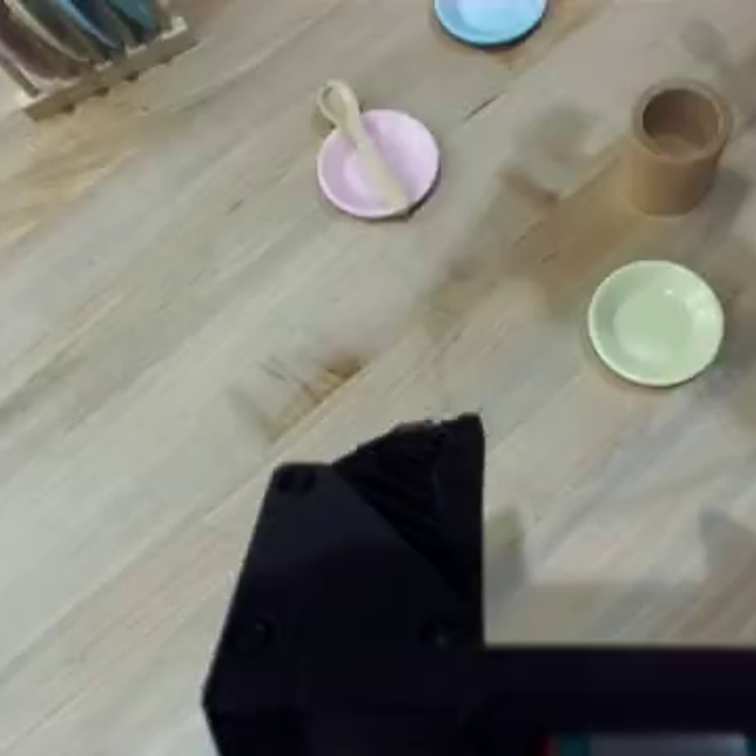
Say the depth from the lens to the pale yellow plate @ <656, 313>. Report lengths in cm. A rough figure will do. 46 centimetres
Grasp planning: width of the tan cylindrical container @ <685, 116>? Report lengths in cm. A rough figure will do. 5 centimetres
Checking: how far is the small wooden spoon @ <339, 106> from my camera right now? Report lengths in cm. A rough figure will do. 51 centimetres
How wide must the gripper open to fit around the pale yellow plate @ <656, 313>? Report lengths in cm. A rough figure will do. 8 centimetres
